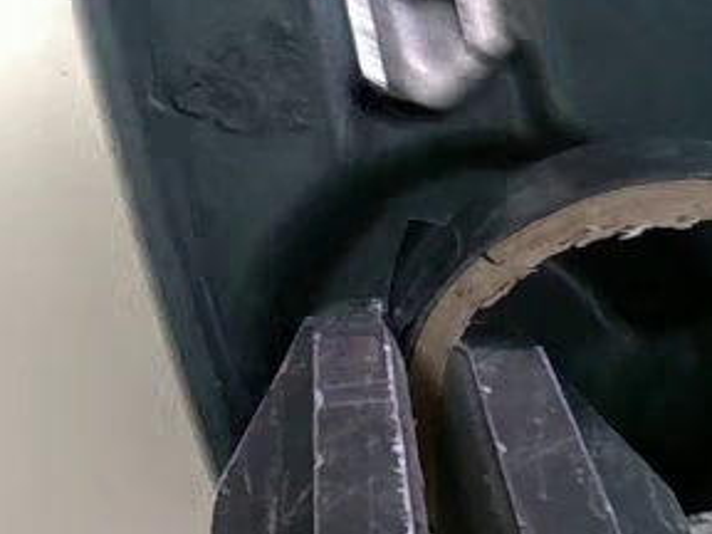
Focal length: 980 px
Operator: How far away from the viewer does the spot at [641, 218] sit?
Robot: It's 3.5 inches away.
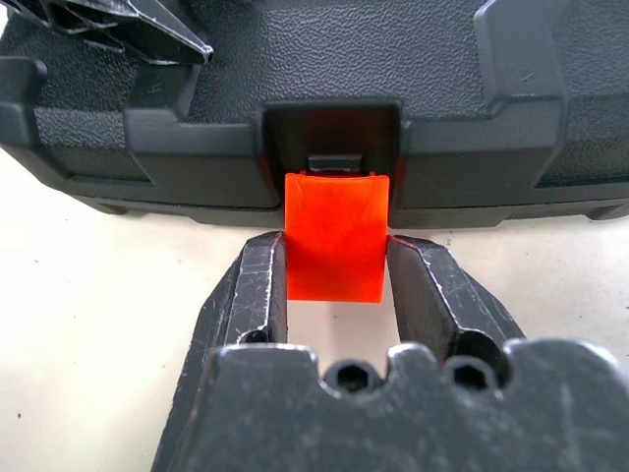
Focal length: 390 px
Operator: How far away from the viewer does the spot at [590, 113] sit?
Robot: It's 3.6 inches away.
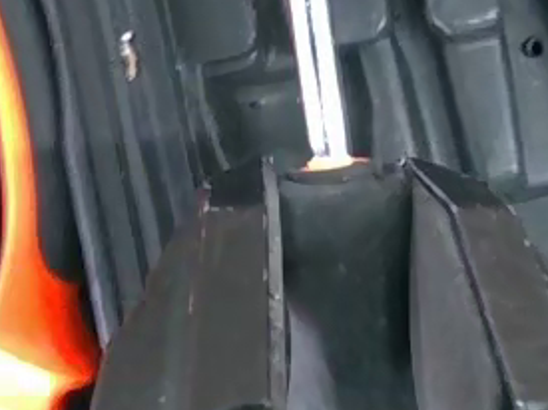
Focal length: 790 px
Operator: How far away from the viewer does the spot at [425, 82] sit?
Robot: It's 4.9 inches away.
